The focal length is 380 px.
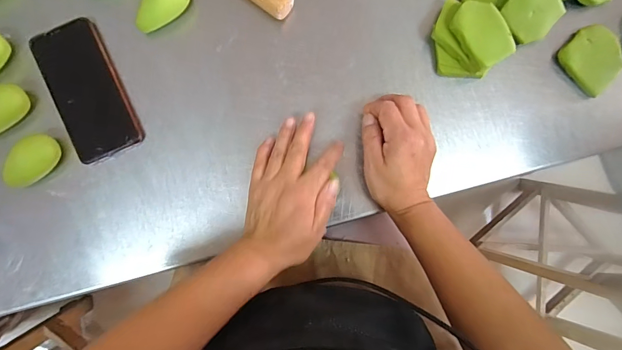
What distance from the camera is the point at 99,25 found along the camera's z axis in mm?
463

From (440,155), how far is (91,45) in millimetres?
427

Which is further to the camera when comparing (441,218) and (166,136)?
(166,136)

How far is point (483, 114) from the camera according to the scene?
0.450m

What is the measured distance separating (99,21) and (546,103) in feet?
1.809

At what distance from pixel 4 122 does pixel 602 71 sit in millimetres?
699

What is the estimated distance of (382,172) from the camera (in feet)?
1.269

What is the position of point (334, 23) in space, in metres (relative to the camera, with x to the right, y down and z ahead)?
(0.028, -0.181, 0.450)

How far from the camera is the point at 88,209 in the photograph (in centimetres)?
44.9

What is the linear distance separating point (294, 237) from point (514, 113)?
12.10 inches

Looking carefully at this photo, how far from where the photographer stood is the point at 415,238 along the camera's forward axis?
378 mm

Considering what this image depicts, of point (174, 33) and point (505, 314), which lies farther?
point (174, 33)

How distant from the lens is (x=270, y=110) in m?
0.447

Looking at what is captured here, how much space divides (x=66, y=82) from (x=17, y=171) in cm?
11.3

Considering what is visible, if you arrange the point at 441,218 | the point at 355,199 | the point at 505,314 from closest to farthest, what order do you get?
the point at 505,314
the point at 441,218
the point at 355,199

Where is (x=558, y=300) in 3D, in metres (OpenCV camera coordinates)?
(0.755, 0.382, 1.106)

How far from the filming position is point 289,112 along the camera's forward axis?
0.445 meters

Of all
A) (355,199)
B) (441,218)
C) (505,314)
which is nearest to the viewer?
(505,314)

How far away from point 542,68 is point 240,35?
0.370m

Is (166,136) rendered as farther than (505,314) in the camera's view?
Yes

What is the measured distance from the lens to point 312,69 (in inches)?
17.66

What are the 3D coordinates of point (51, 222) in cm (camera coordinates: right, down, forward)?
(-30.0, 5.5, 44.8)

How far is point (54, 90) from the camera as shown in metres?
0.444
